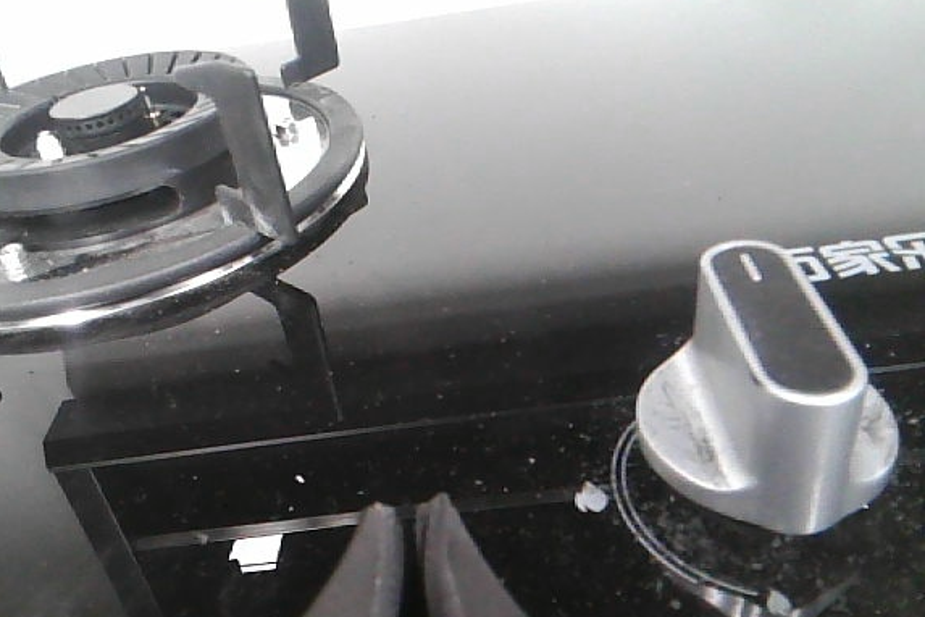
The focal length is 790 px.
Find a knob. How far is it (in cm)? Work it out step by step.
Pixel: (765, 425)
Edges: (726, 515), (824, 304)
Size in pixels = sqrt((824 - 726)^2 + (515 - 304)^2) = 233 px
True size ≈ 3.8 cm
Depth = focal length * true size / size in pixels = 790 * 3.8 / 233 = 12.9 cm
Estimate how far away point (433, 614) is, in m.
0.078
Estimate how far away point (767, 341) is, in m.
0.124
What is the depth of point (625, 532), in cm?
14.4
